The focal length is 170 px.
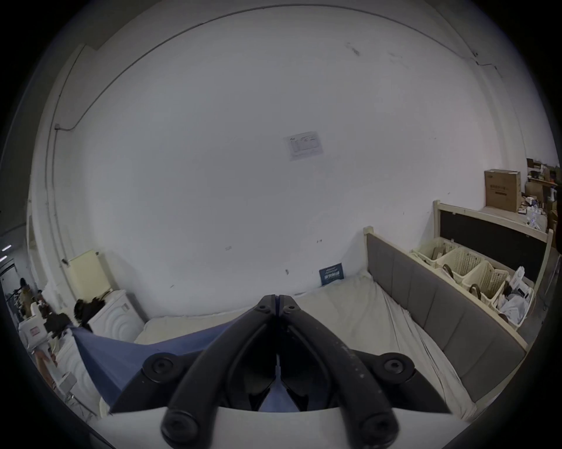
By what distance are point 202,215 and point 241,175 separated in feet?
1.259

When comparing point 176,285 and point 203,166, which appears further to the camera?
point 176,285

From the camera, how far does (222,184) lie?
1.012m

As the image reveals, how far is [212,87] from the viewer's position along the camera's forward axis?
0.854m

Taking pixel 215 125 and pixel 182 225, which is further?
pixel 182 225

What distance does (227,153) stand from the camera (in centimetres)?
97.3

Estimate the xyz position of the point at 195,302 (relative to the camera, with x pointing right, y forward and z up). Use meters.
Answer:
(-0.717, 1.186, -0.650)

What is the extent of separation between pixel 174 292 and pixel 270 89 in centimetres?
174.5

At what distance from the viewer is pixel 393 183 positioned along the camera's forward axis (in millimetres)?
1035

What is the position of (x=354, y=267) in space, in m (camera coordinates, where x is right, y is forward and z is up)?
(0.551, 1.156, -0.319)

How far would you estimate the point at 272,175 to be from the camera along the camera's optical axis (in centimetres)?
101.2

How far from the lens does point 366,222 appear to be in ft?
3.579

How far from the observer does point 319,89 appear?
34.80 inches

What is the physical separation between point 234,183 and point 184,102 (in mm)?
768

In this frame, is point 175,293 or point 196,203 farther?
point 175,293

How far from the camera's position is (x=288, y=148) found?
980 millimetres

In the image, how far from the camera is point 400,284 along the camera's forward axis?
63.9 centimetres

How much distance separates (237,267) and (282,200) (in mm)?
565

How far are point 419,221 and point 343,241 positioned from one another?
0.754 meters

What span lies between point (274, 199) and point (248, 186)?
0.189m

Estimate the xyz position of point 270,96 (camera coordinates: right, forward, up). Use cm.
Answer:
(-7.0, 89.4, 85.5)
